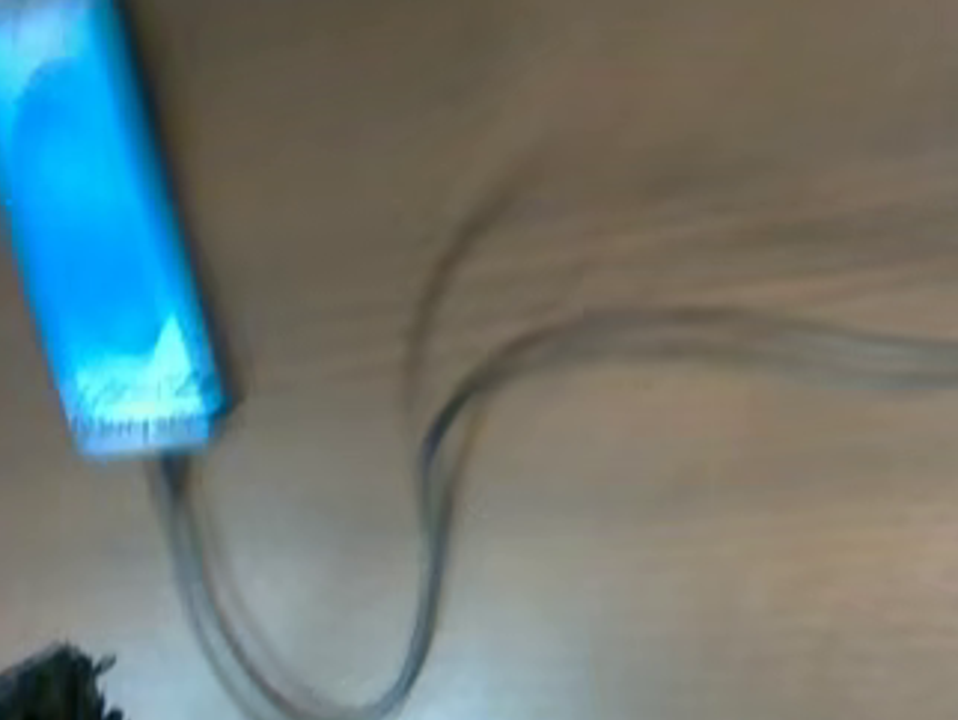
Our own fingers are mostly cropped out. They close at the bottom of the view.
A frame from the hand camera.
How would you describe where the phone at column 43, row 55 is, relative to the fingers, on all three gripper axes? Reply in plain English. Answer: 7.2 inches to the left, 1.1 inches up and 10.5 inches forward, relative to the hand.
